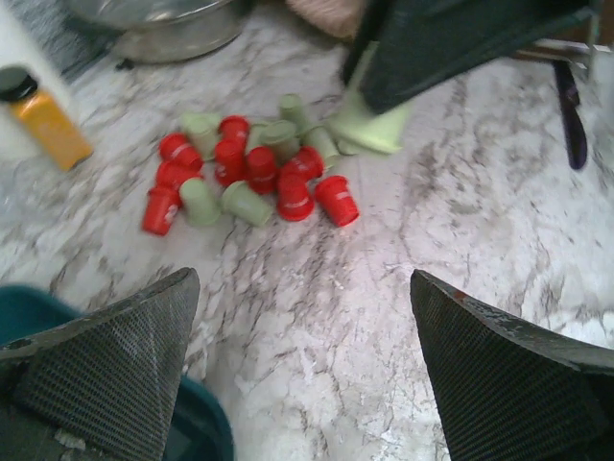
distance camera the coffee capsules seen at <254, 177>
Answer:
about 0.374 meters
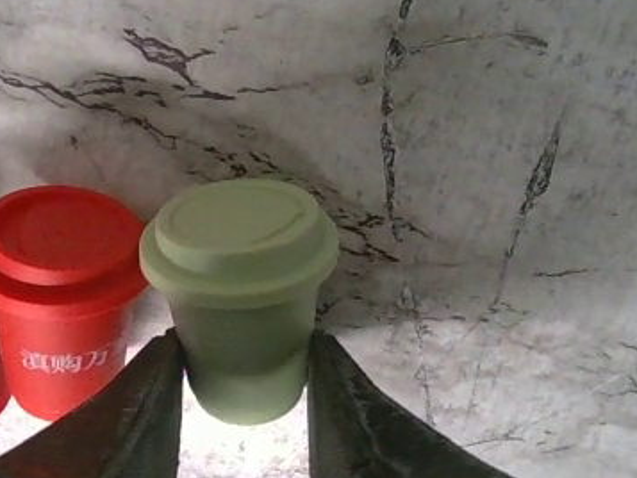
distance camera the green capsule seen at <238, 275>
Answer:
about 0.117 meters
